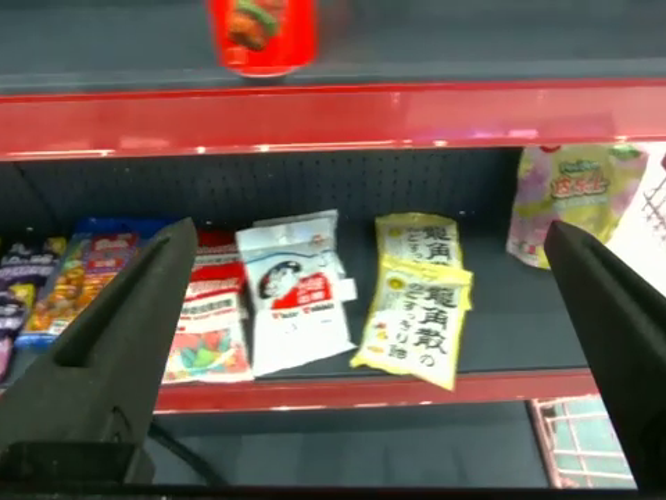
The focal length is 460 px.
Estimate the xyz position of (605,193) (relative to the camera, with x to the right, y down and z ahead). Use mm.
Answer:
(395, -81, 659)

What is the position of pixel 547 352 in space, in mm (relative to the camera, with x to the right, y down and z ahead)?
(299, 143, 635)

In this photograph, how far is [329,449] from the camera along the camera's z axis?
942mm

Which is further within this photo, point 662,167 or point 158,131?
point 662,167

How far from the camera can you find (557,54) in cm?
30.0

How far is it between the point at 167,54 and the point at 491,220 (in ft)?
2.014

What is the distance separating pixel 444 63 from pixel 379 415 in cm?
83.5

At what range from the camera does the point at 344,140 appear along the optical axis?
0.303m

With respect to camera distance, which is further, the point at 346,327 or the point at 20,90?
the point at 346,327

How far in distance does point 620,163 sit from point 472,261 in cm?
24.9

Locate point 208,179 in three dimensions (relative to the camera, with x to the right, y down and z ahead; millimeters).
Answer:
(-200, -112, 739)

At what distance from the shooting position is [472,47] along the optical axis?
0.310m

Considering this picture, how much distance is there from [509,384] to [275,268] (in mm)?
363

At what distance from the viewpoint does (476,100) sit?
294 millimetres

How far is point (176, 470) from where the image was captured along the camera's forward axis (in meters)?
0.915

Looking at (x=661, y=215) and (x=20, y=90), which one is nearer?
(x=20, y=90)

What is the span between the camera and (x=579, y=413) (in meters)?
1.000

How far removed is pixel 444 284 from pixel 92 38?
527 mm

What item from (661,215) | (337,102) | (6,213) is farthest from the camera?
(6,213)

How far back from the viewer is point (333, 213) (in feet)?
2.556

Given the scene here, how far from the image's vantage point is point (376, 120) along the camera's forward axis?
298 mm

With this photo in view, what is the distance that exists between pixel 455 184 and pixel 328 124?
503 mm

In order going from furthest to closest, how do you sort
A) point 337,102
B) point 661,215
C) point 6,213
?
point 6,213 → point 661,215 → point 337,102
